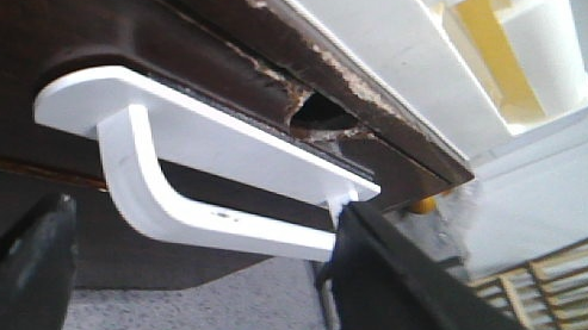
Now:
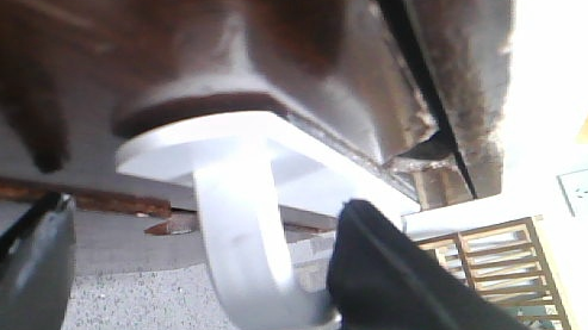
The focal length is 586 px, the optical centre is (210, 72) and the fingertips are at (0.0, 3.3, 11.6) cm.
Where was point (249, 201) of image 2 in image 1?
[130, 134]
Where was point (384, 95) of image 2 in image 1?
[205, 50]
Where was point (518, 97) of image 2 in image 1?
[342, 48]
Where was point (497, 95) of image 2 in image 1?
[304, 46]
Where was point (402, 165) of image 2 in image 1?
[317, 134]
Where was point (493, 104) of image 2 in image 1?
[311, 55]
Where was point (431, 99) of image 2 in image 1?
[250, 52]
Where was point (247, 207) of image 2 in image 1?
[128, 138]
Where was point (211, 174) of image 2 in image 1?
[107, 124]
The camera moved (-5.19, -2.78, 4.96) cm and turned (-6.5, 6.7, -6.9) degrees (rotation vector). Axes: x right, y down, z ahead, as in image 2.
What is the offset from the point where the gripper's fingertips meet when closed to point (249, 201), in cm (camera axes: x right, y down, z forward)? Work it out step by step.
Same point in image 1: (130, 134)
Lens distortion: small
Without the rotation = (130, 134) rotated by (6.5, -6.7, 6.9) degrees = (56, 54)
Disparity in x = 56 − 249 = -193 px
Pixels from centre = 56 − 210 = -154 px
Depth = (focal length × move right − pixels from centre × move ahead) ÷ disparity = (586 × (-5.19) − (-154) × 4.96) ÷ (-193) = (-3041.34 − (-763.84)) ÷ (-193) = -2277.5 ÷ (-193) = 11.8 cm
Right of the camera = (x − centre x) × depth ÷ focal length = (249 − 210) × 11.8 ÷ 586 = 0.8 cm
Down from the camera = (y − centre y) × depth ÷ focal length = (201 − 72) × 11.8 ÷ 586 = 2.6 cm
Offset = (right, down, depth) − fingertips = (0.8, 2.6, 11.8) − (0.0, 3.3, 11.6) = (0.8, -0.7, 0.2) cm
Between the fingers? yes
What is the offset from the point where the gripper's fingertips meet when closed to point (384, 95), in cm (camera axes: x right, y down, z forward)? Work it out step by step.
Same point in image 1: (205, 50)
Lens distortion: small
Without the rotation = (205, 50) rotated by (6.5, -6.7, 6.9) degrees = (143, -22)
Disparity in x = 143 − 384 = -241 px
Pixels from centre = 143 − 210 = -67 px
Depth = (focal length × move right − pixels from centre × move ahead) ÷ disparity = (586 × (-5.19) − (-67) × 4.96) ÷ (-241) = (-3041.34 − (-332.32)) ÷ (-241) = -2709.02 ÷ (-241) = 11.2 cm
Right of the camera = (x − centre x) × depth ÷ focal length = (384 − 210) × 11.2 ÷ 586 = 3.3 cm
Down from the camera = (y − centre y) × depth ÷ focal length = (95 − 72) × 11.2 ÷ 586 = 0.4 cm
Offset = (right, down, depth) − fingertips = (3.3, 0.4, 11.2) − (0.0, 3.3, 11.6) = (3.3, -2.9, -0.4) cm
Between the fingers? no
